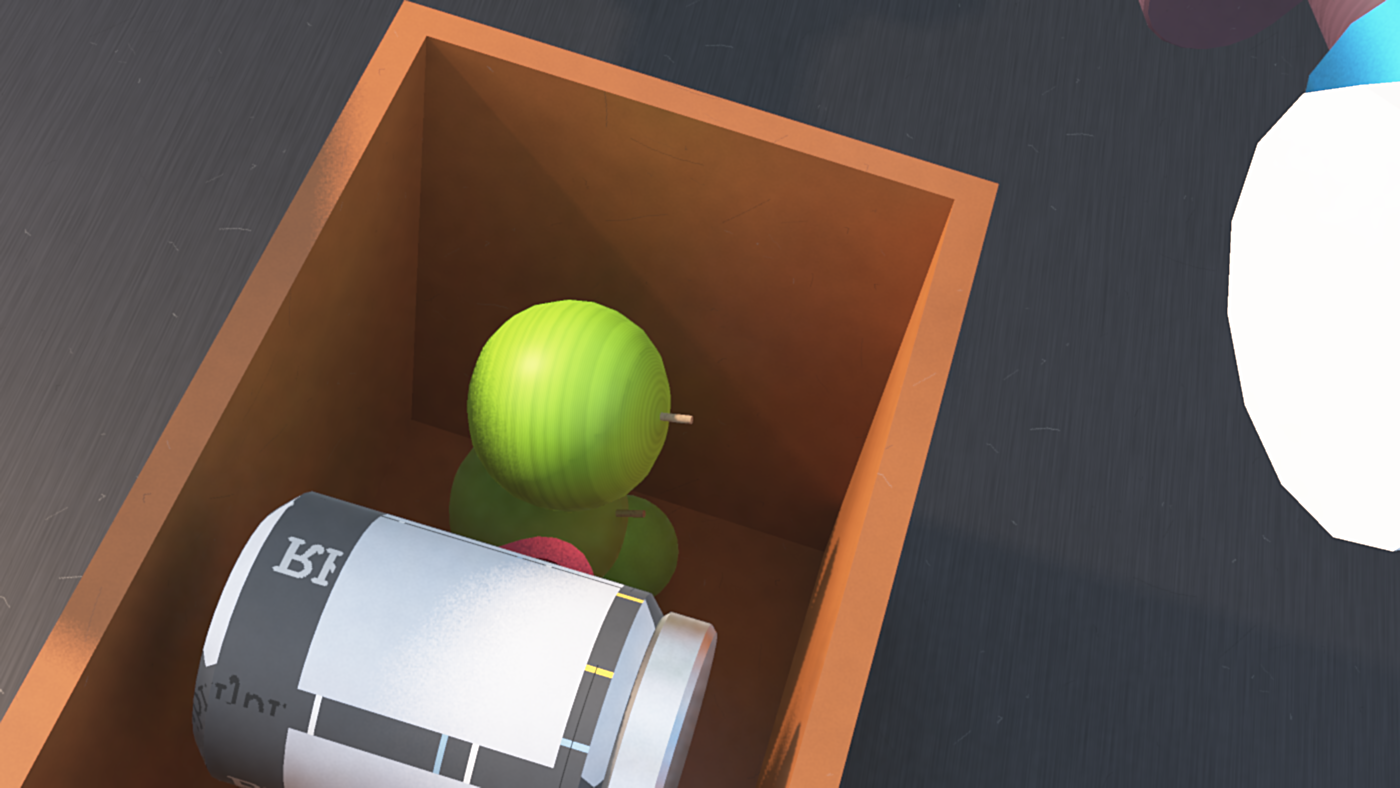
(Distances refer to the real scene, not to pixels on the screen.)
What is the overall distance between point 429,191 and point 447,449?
0.144 m

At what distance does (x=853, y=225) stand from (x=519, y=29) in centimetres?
35.2

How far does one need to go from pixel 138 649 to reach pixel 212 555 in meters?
0.050

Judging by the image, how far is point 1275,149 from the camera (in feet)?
1.542

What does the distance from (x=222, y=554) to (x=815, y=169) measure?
219mm

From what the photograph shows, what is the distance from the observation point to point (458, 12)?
95.5 cm

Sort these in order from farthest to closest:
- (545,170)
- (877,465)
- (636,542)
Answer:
(636,542) → (545,170) → (877,465)

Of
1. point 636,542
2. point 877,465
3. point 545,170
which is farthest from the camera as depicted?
point 636,542

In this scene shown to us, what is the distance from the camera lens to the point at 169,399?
80.7 cm

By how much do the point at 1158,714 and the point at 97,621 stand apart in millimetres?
441

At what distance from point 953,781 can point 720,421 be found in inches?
6.39

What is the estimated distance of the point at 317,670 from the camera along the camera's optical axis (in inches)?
19.76

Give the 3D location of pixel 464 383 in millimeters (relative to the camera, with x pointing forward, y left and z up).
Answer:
(784, 92, 4)

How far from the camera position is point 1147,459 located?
858 millimetres

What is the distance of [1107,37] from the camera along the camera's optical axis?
100.9cm

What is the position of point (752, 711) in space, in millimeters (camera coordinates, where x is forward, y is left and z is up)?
(759, -20, -120)

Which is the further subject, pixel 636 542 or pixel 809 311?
pixel 636 542

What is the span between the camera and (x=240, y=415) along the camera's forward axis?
565 millimetres

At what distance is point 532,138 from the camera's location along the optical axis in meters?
0.663

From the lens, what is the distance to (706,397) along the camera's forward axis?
747 mm

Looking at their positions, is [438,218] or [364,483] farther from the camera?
[364,483]

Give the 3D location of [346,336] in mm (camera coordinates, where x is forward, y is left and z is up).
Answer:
(660, 116, 19)
